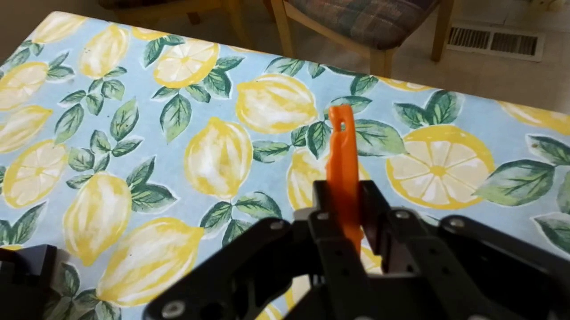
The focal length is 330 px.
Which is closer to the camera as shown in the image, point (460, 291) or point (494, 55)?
point (460, 291)

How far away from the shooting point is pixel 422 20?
2.510 ft

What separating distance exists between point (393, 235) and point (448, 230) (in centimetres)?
2.0

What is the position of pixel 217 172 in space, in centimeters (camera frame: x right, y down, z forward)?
(-6.4, 0.9, 29.8)

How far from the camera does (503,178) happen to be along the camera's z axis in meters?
0.245

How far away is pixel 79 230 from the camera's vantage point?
0.300 metres

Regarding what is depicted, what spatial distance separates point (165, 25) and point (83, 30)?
133.2 centimetres

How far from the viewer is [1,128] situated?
1.267 ft

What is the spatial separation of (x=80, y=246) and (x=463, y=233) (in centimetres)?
30.8

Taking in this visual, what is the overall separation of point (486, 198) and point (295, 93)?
0.611 ft

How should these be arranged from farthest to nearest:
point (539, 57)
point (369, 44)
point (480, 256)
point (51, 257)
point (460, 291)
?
point (539, 57) > point (369, 44) > point (51, 257) > point (480, 256) > point (460, 291)

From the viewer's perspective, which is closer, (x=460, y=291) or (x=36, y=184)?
(x=460, y=291)

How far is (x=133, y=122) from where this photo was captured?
1.139 ft

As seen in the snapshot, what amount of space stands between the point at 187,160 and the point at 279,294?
21.9 centimetres

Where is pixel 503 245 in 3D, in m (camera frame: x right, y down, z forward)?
(0.071, 0.027, 0.107)

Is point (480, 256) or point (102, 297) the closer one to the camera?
point (480, 256)

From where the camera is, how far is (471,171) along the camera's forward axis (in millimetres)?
252

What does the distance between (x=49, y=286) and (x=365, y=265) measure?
0.267m

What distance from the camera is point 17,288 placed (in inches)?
9.94

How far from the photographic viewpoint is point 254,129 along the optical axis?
1.021 ft

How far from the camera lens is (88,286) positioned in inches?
10.72

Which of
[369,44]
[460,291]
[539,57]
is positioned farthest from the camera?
[539,57]

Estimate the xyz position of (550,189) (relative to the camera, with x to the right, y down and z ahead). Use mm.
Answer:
(188, 19, 234)
